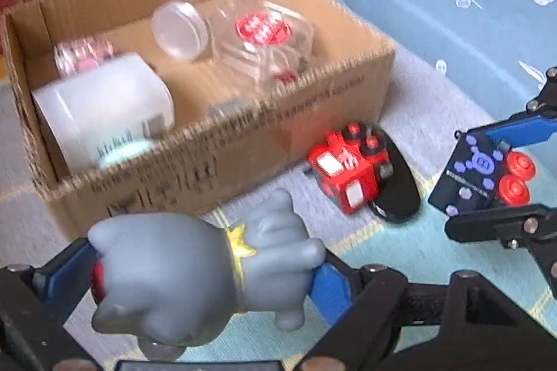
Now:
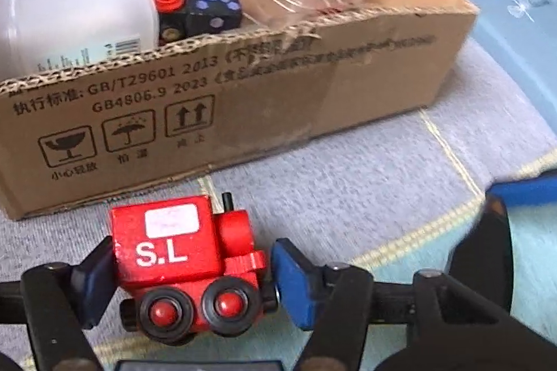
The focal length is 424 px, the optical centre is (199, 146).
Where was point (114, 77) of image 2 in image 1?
[152, 160]
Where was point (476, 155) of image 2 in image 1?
[420, 152]
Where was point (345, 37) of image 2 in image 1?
[294, 100]
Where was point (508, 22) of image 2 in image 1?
[456, 15]
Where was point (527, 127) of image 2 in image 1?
[465, 118]
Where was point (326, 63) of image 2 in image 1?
[285, 118]
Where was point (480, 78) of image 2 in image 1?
[419, 85]
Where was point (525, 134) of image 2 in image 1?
[463, 125]
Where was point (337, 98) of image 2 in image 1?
[299, 137]
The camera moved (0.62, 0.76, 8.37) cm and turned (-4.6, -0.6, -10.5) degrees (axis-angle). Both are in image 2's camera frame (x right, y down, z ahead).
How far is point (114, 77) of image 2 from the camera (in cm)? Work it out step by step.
In image 1: (152, 160)
Lens distortion: small
With the camera's turn undone = (152, 160) rotated by (4.6, 0.6, 10.5) degrees = (158, 118)
Shift in x = 158 - 114 = 44 px
Pixels from centre = 158 - 199 = -41 px
Depth = (focal length × move right - pixels from centre × move ahead) / shift = (424 × 0.62 - (-41) × 8.37) / 44 = (262.88 - (-343.17)) / 44 = 606.05 / 44 = 13.8 cm
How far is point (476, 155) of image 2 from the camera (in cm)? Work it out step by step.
In image 1: (420, 152)
Lens distortion: too large to triangulate
Depth by eye ≈ 22.2 cm
